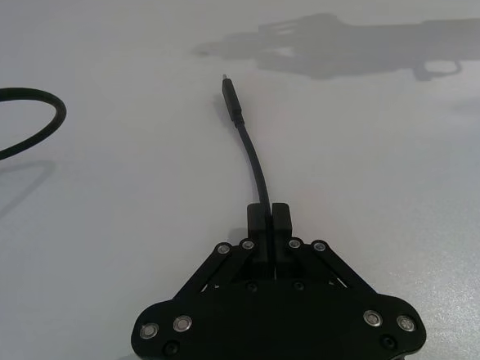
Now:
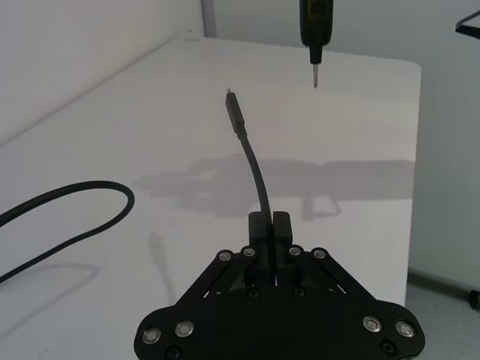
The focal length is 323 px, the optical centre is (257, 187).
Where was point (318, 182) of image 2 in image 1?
[376, 54]
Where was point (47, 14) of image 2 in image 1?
out of view
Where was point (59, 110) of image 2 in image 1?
out of view
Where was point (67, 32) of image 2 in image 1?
out of view
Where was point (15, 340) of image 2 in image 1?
out of view
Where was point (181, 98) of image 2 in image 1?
out of view
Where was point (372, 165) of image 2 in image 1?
[448, 29]
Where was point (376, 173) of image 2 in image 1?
[457, 39]
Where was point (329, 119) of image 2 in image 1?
out of view
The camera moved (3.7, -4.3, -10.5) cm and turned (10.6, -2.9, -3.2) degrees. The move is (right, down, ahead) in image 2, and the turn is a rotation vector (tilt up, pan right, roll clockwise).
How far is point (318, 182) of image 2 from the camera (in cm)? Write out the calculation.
In image 1: (376, 54)
Lens distortion: small
Without the rotation = (376, 54) rotated by (-10.6, 2.9, 3.2) degrees = (393, 125)
Disparity in x = 393 - 318 = 75 px
Pixels from centre = 393 - 257 = 136 px
Depth = (focal length · move right - pixels from centre · move ahead) / disparity = (323 · 3.7 - 136 · (-10.5)) / 75 = (1195.1 - (-1428)) / 75 = 2623.1 / 75 = 35.0 cm
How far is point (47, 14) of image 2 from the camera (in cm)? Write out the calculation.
In image 1: out of view, so can't triangulate
Depth by eye ≈ 45.6 cm
